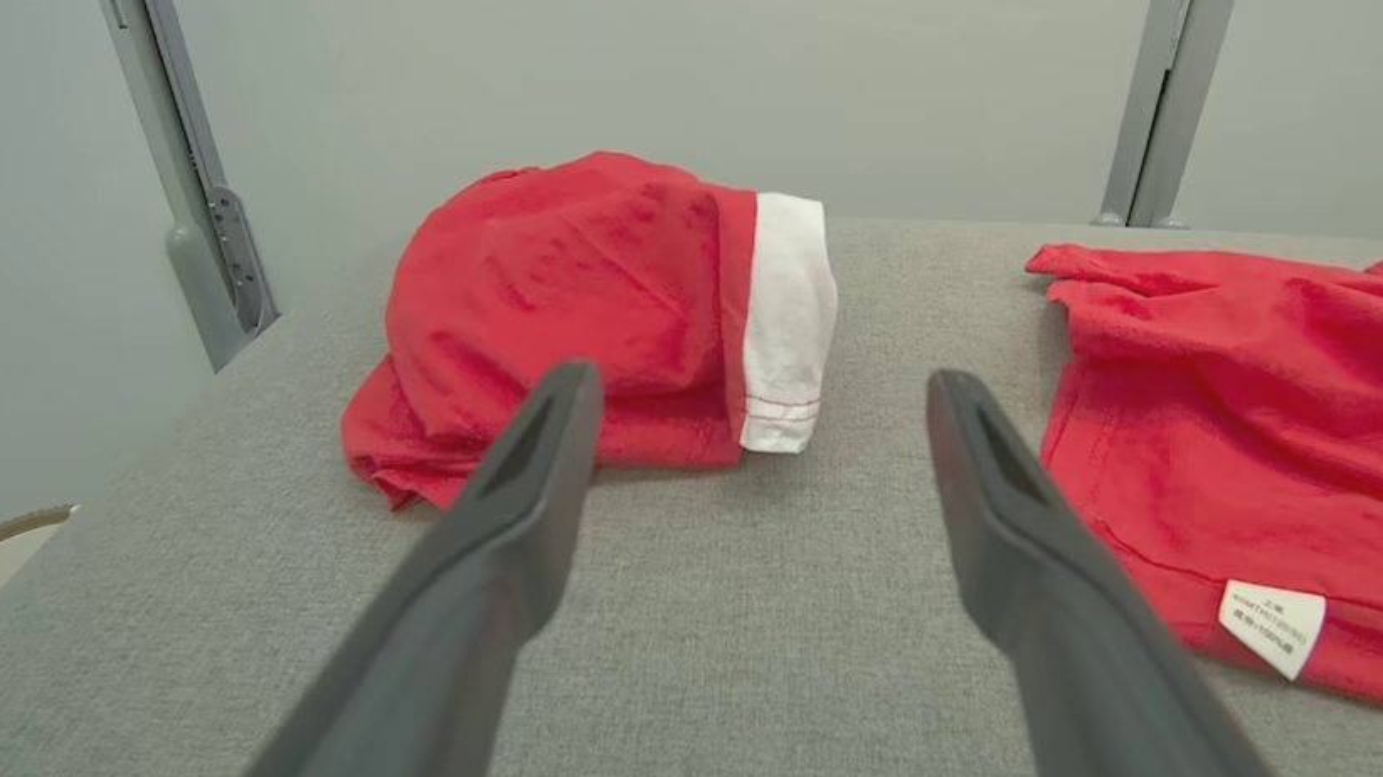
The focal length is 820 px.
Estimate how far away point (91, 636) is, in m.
0.250
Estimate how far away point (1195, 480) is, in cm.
28.0
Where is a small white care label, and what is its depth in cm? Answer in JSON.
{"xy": [1271, 618], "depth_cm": 22.9}
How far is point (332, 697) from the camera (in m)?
0.063
